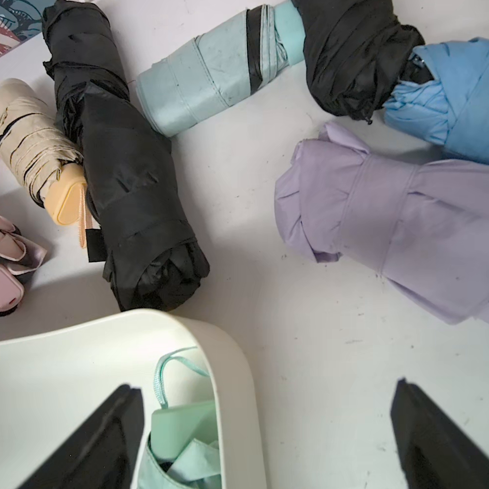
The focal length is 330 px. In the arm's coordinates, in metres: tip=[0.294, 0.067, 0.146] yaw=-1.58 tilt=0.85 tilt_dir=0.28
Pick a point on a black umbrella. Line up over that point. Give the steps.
Black umbrella: at (156, 262)
Going straight down, the gripper lands at: (329, 366)
Offset right in the image ≈ -0.106 m
Offset up in the image ≈ 0.060 m
Image right, in the arm's axes = (cos(yaw), sin(yaw)) = (cos(-1.58), sin(-1.58)) = (-0.009, -1.000)
Image up, in the arm's axes = (-sin(yaw), cos(yaw)) = (1.000, -0.009)
Move = offset right × image right + offset up × image up = -0.106 × (-0.009, -1.000) + 0.060 × (1.000, -0.009) = (0.061, 0.105) m
Goal = tip + move = (0.294, 0.067) + (0.061, 0.105) = (0.355, 0.172) m
Length of the move = √(0.061² + 0.105²) = 0.121 m
Lined up before the move (within 0.02 m)? 0.121 ≥ 0.02, so no
